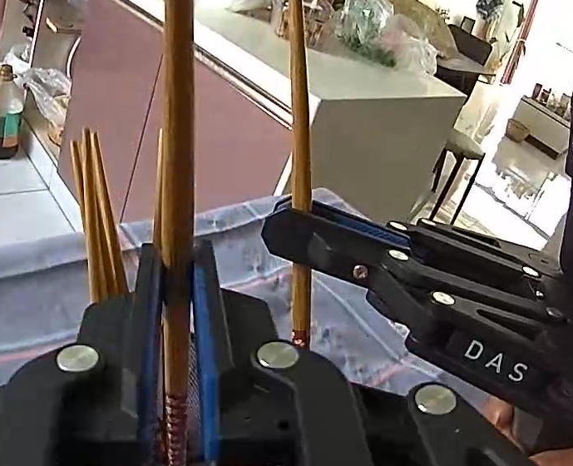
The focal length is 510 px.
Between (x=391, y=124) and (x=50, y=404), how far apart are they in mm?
970

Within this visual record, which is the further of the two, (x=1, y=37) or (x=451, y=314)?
(x=1, y=37)

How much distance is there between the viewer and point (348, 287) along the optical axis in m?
0.549

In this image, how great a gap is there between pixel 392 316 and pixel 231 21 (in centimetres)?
99.6

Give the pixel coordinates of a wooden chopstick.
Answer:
(175, 102)

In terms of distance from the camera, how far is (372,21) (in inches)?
44.44

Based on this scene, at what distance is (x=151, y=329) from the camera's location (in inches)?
3.56

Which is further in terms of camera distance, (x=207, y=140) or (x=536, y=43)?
(x=536, y=43)

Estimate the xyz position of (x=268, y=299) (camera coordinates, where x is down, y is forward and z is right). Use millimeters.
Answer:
(63, 481, -16)

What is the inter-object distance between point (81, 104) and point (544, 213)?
4070 mm

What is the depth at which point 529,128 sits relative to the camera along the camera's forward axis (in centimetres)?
450.6

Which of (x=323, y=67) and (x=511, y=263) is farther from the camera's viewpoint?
(x=323, y=67)

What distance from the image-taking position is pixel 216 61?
91.3 centimetres

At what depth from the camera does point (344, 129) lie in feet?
2.832

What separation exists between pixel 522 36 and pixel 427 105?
6415mm

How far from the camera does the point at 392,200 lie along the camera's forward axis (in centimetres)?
120.3

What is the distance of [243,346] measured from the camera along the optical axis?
92 millimetres

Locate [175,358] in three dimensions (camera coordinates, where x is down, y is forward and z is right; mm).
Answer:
(31, 122, -26)
